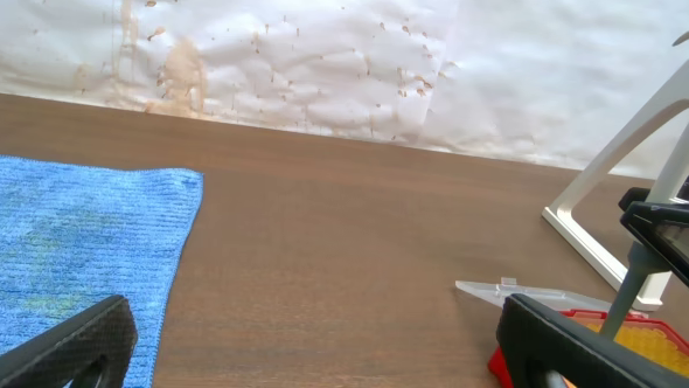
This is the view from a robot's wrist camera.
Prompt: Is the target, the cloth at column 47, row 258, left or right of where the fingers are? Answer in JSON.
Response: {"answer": "left"}

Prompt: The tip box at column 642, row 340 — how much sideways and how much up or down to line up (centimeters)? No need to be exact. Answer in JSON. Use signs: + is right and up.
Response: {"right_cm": 23, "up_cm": -15}

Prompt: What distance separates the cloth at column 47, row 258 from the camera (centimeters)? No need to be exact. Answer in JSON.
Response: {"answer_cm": 31}

